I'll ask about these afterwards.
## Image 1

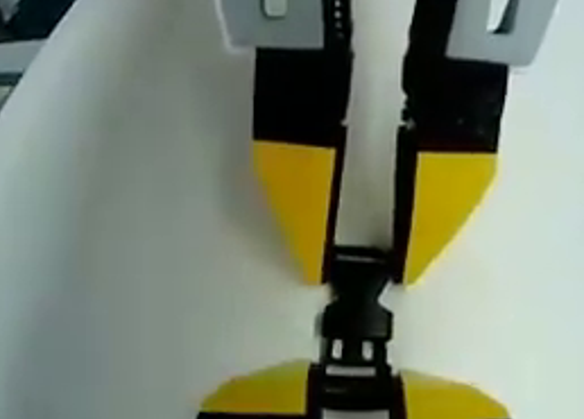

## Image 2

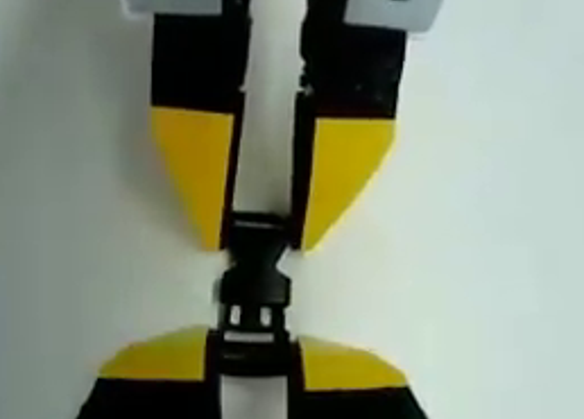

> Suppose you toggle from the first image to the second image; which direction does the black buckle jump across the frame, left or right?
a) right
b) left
b) left
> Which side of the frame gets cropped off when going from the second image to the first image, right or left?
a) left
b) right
b) right
